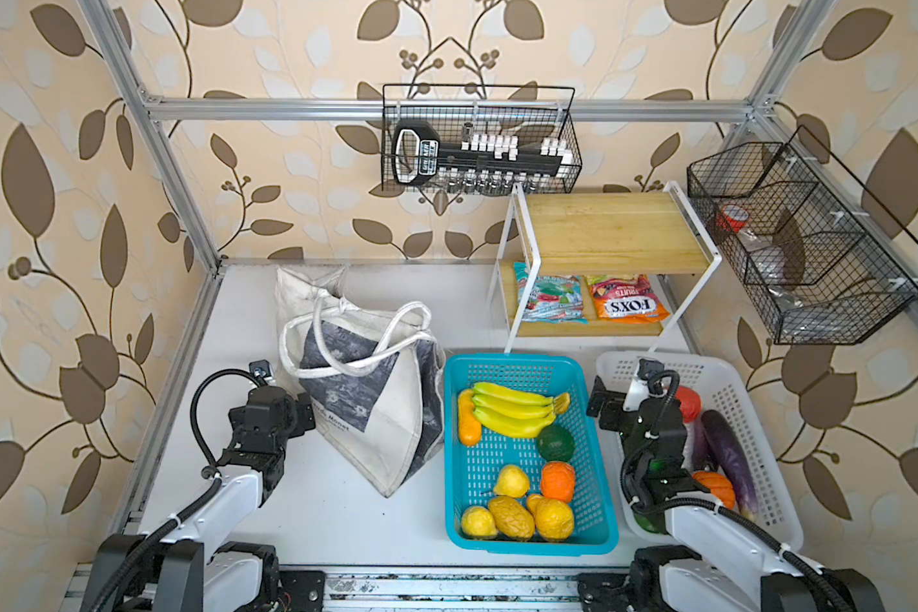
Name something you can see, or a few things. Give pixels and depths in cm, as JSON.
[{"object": "white wooden shelf rack", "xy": [565, 232], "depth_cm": 81.8}, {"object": "orange Fox's candy bag", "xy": [619, 299], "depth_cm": 91.0}, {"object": "yellow round lemon", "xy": [554, 518], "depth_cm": 77.5}, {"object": "red green candy bag", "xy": [554, 299], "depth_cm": 90.5}, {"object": "orange tangerine", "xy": [558, 479], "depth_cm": 81.8}, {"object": "green banana bunch", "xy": [503, 410], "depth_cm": 91.6}]
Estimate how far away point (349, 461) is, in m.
0.898
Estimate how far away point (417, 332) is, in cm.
79.6
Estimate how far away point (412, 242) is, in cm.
121.7
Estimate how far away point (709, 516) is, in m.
0.567
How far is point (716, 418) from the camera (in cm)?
86.8
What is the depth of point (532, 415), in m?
0.918
